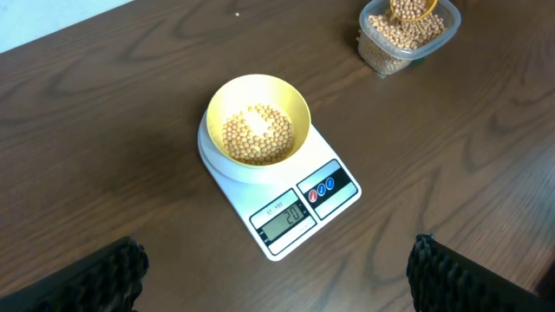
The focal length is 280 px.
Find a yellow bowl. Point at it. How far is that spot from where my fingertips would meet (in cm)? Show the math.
Where the fingertips would meet: pixel (277, 255), depth ≈ 9.5 cm
Yellow bowl: pixel (253, 89), depth ≈ 35.8 cm
Forward = object depth − fingertip depth = 35.8 − 9.5 = 26.3 cm
Right of the fingertips ≈ -3.2 cm
Down from the fingertips ≈ -11.8 cm
Total distance = √(forward² + right² + down²) = √(26.3² + (-3.2)² + (-11.8)²) = 29.0 cm
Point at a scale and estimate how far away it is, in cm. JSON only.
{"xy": [290, 198], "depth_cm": 35.5}
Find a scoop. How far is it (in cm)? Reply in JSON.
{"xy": [405, 20], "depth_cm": 42.7}
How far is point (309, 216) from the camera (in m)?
0.353
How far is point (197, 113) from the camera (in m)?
0.409
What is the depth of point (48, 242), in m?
0.324
